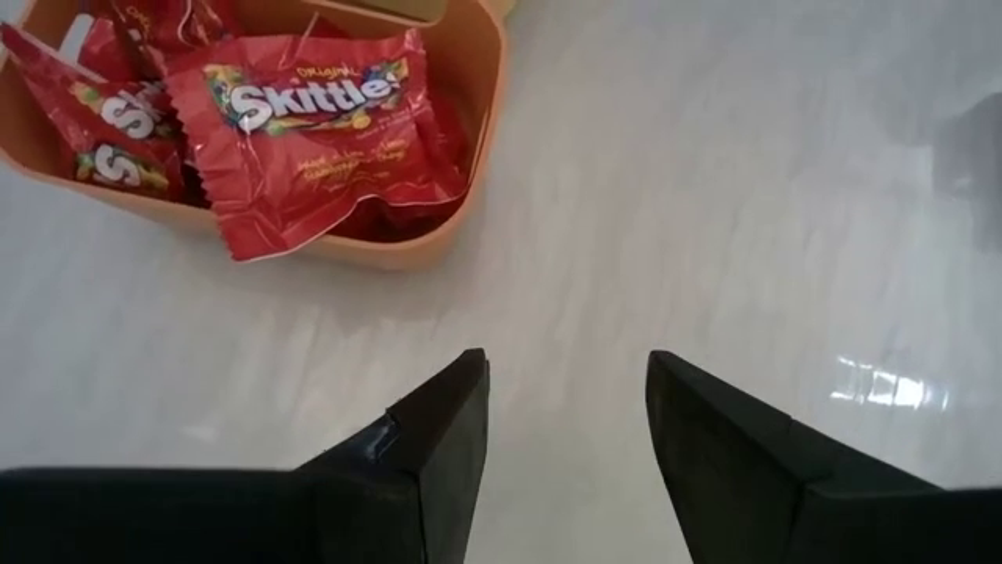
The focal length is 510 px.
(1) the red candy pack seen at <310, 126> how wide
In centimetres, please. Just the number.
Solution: 7.1
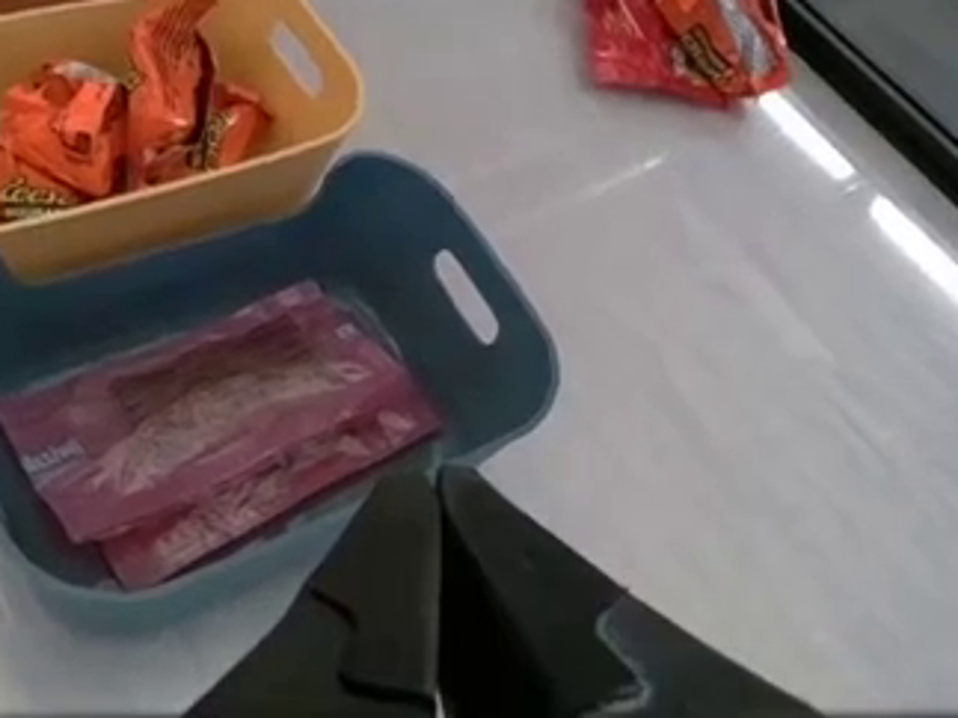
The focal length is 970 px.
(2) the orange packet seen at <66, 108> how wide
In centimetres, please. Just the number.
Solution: 4.0
